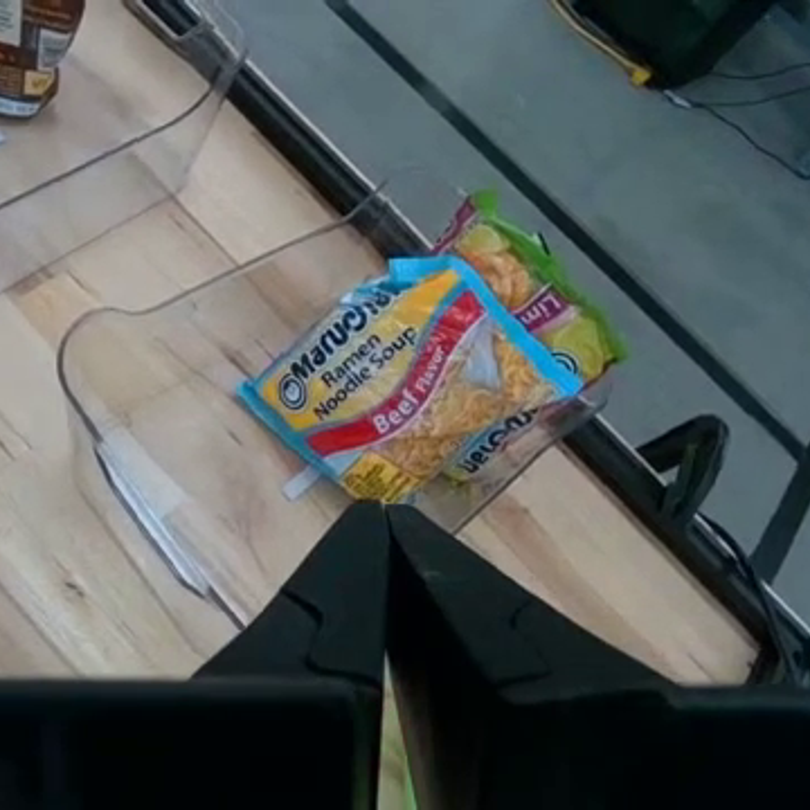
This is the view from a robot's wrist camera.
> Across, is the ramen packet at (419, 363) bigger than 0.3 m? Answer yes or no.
no
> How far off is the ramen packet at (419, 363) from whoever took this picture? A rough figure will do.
0.37 m
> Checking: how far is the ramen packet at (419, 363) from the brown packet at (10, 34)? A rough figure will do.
0.30 m
